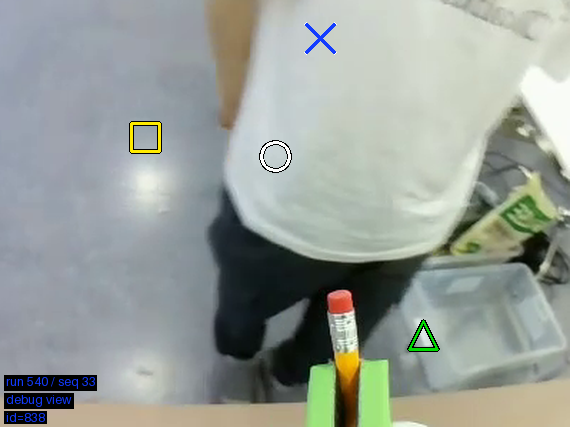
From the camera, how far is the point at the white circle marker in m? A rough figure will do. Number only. 0.6
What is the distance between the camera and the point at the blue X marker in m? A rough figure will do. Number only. 0.5
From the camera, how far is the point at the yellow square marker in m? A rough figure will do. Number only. 1.9
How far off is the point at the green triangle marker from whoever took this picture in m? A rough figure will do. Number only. 1.6
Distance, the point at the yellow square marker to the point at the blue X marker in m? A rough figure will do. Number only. 1.6
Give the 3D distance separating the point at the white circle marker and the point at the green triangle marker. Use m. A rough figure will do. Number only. 1.1
